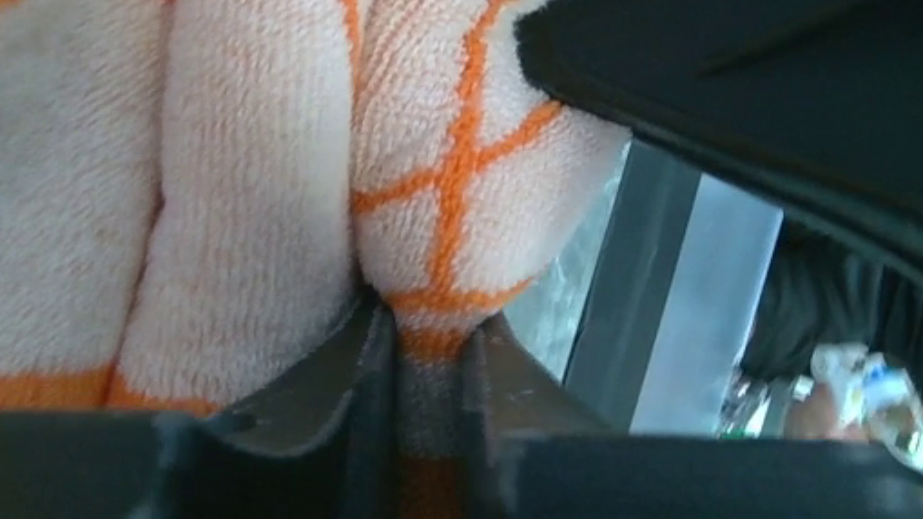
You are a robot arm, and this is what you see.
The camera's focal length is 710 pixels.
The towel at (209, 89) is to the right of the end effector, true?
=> nope
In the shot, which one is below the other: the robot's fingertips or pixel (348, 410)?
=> pixel (348, 410)
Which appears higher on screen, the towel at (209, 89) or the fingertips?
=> the towel at (209, 89)
